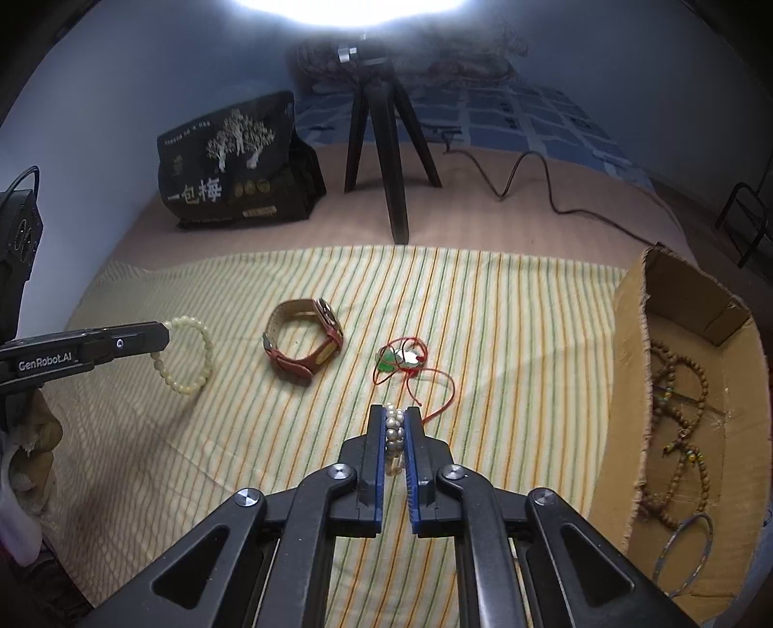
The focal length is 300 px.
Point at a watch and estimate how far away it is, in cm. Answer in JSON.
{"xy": [302, 308], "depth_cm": 22.6}
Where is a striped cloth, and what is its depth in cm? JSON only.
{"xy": [519, 328], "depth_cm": 20.7}
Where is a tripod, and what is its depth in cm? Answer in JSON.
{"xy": [379, 92], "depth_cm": 19.3}
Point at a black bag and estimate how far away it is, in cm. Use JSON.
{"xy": [240, 162], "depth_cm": 26.3}
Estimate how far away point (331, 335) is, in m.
0.20
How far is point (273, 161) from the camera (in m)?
0.26
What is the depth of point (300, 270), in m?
0.26
